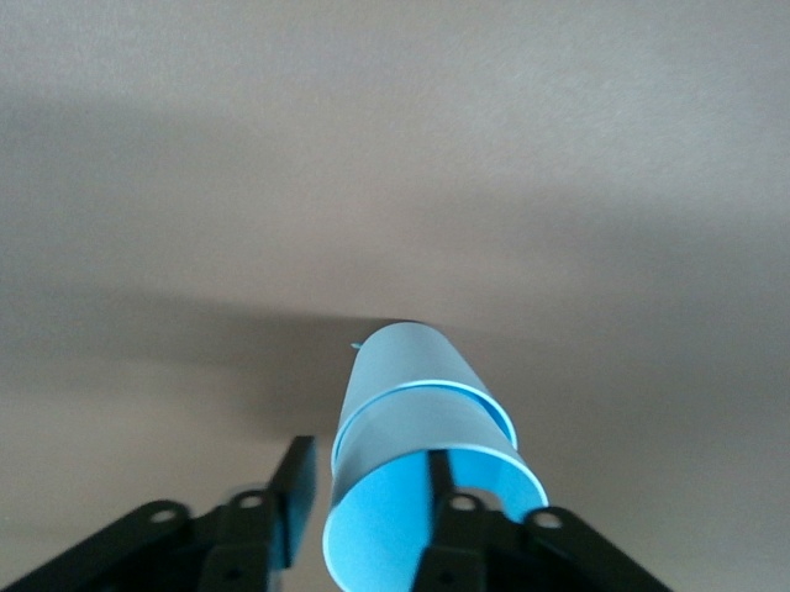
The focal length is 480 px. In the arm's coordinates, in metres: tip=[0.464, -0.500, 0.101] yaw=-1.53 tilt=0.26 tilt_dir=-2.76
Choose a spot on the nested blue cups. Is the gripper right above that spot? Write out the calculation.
Nested blue cups: at (419, 463)
Going straight down, the gripper lands at: (368, 482)
Error right in the image ~ 0.017 m
Error up in the image ~ 0.013 m
Image right, in the arm's axes = (cos(yaw), sin(yaw)) = (cos(-1.53), sin(-1.53)) = (0.041, -0.999)
Image up, in the arm's axes = (-sin(yaw), cos(yaw)) = (0.999, 0.041)
Move = error right * image right + error up * image up = 0.017 * (0.041, -0.999) + 0.013 * (0.999, 0.041) = (0.014, -0.016) m
Goal = tip + move = (0.464, -0.500) + (0.014, -0.016) = (0.478, -0.516) m
Length of the move = sqrt(0.014**2 + (-0.016)**2) = 0.021 m
Lined up (within 0.02 m)? 0.021 >= 0.02, so no
